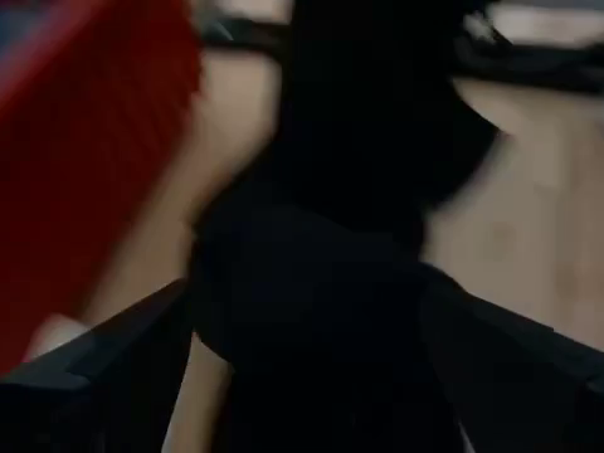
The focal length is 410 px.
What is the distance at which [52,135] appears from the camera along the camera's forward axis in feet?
1.019

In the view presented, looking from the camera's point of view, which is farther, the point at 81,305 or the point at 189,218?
the point at 189,218

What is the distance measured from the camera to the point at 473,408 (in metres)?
0.086

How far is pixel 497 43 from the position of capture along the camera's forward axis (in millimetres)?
576

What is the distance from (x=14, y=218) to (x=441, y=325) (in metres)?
0.321

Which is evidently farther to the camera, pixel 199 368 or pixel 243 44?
pixel 243 44

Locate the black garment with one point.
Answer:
(308, 252)

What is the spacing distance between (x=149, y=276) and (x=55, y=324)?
0.106 metres

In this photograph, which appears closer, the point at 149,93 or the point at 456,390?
the point at 456,390

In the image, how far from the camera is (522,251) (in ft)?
1.426

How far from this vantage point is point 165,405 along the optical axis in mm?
83

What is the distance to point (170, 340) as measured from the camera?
8.5 cm

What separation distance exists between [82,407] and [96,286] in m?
0.425

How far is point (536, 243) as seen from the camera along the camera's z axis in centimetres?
43.8

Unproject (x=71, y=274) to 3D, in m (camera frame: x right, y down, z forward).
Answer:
(-0.219, 0.046, 0.369)

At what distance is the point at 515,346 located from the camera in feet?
0.240

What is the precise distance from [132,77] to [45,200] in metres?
0.151

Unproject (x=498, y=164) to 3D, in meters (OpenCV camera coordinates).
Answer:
(0.233, -0.074, 0.501)
